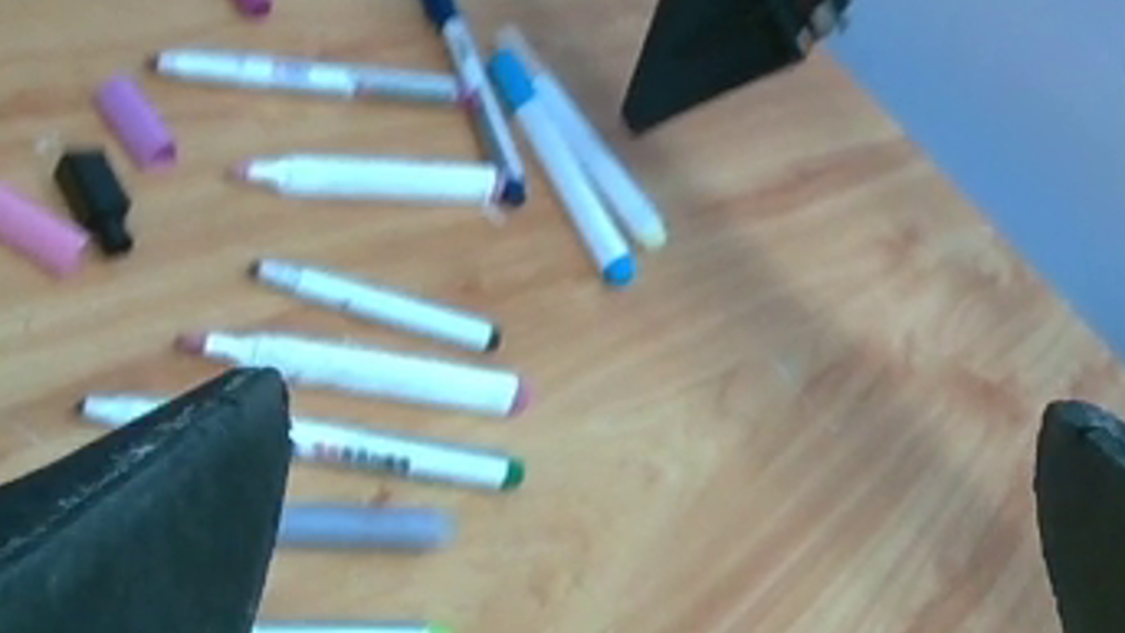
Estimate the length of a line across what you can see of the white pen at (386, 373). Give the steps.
True span: about 11.2 cm
Edges: (178, 342), (528, 395)
Span in the image = sqrt((528 - 178)^2 + (395 - 342)^2) = 354 px
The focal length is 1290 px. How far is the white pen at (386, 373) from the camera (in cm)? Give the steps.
Depth = focal length * true span / span in the image = 1290 * 11.2 / 354 = 40.8 cm
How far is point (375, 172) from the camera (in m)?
0.45
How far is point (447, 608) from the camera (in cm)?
35.3
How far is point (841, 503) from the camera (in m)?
0.49
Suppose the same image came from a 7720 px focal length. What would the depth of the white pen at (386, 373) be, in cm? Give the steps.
Depth = focal length * true span / span in the image = 7720 * 11.2 / 354 = 244.2 cm
